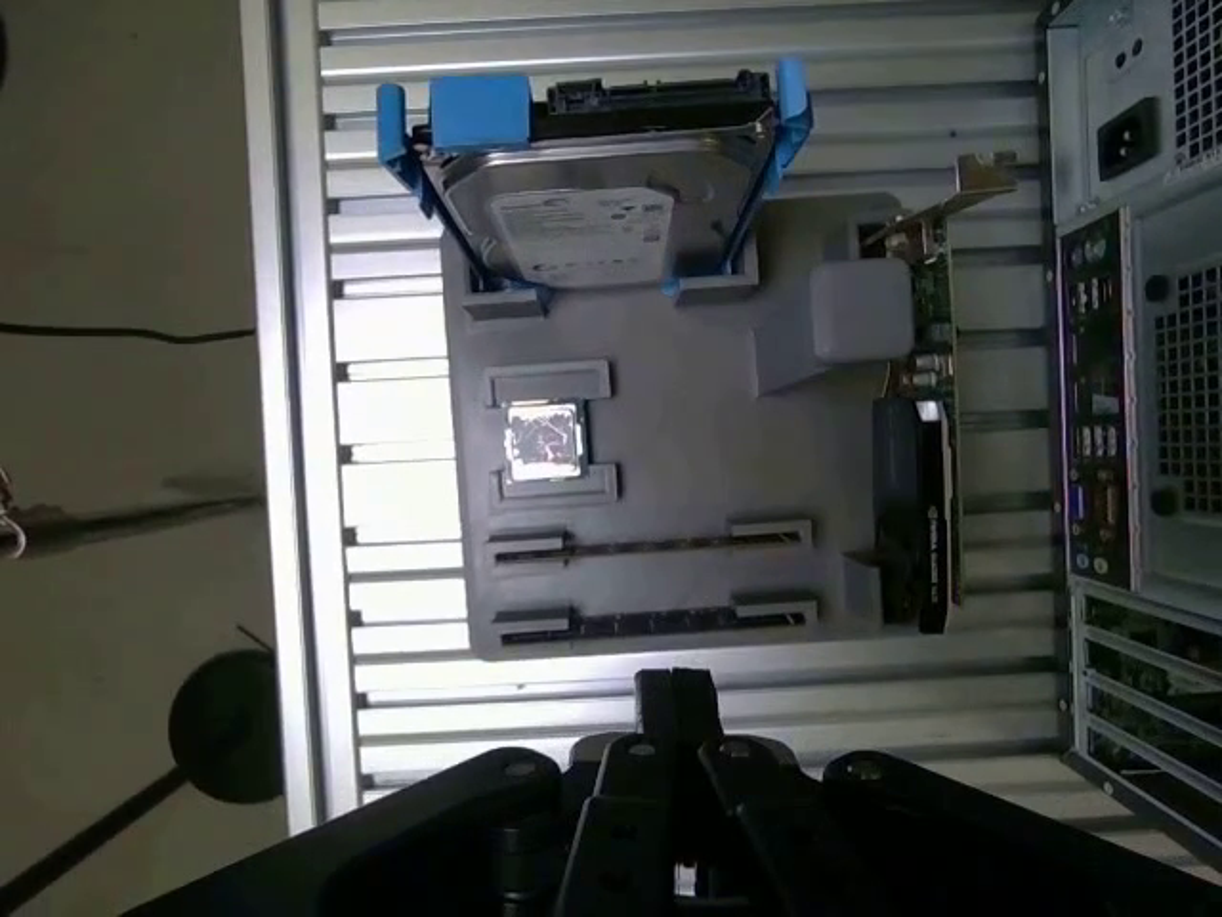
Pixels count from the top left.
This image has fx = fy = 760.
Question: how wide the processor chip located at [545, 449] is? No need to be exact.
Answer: 4 cm

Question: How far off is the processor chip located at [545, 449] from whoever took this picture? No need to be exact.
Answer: 34 cm

